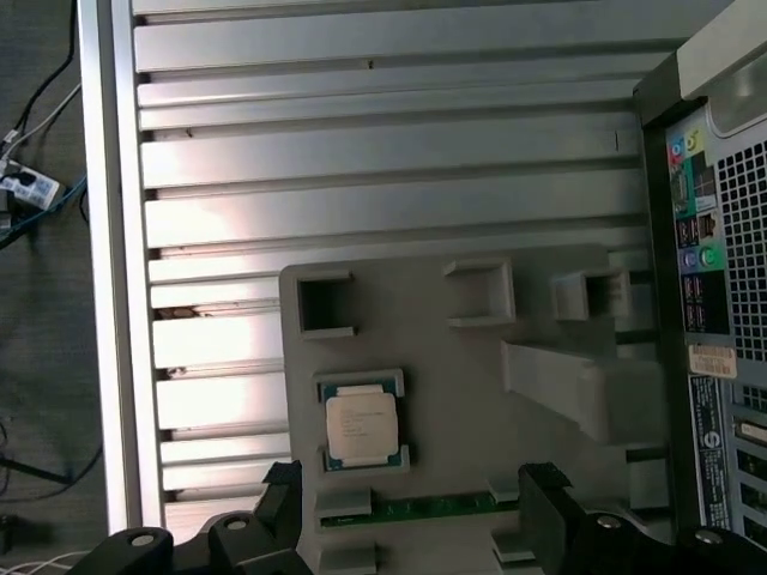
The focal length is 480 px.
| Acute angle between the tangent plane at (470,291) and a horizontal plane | 1° |
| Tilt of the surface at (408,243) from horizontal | 0° |
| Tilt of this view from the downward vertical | 3° |
